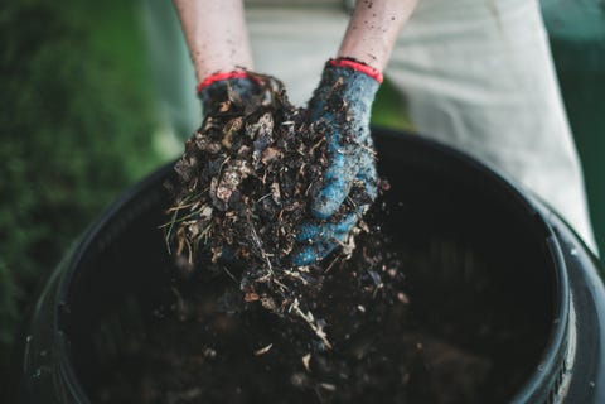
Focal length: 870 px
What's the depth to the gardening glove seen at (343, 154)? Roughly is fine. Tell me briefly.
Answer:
Approximately 36 in.
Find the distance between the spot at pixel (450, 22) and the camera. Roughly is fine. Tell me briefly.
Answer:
Looks like 49 in.
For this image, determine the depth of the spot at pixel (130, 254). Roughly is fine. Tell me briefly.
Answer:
43 in, roughly.
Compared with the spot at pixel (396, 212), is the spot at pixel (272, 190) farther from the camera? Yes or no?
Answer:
No
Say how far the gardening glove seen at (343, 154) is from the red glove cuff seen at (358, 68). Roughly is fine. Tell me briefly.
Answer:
Just about 5 in.
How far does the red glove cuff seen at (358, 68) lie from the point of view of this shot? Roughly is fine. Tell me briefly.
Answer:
Estimated at 38 in.
